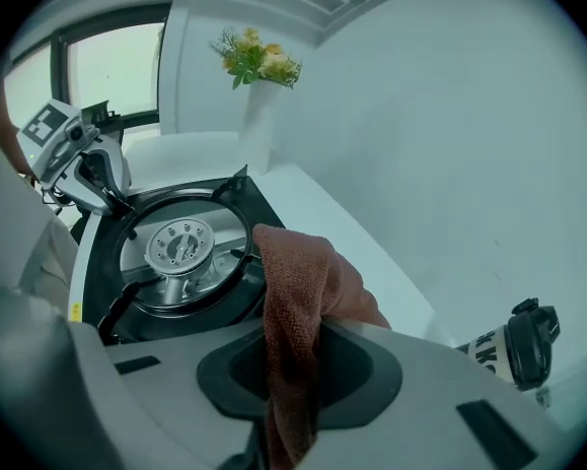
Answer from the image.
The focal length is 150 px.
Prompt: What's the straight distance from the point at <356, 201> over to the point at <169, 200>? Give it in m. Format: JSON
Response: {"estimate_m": 0.839}

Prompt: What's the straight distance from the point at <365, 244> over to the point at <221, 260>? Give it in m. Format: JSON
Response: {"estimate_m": 0.306}

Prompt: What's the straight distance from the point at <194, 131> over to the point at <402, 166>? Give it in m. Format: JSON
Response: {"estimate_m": 1.316}

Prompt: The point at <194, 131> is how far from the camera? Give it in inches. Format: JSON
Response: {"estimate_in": 34.2}

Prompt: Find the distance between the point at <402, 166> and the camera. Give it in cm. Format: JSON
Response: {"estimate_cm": 58.0}

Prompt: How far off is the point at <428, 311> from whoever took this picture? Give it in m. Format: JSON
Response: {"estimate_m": 0.241}

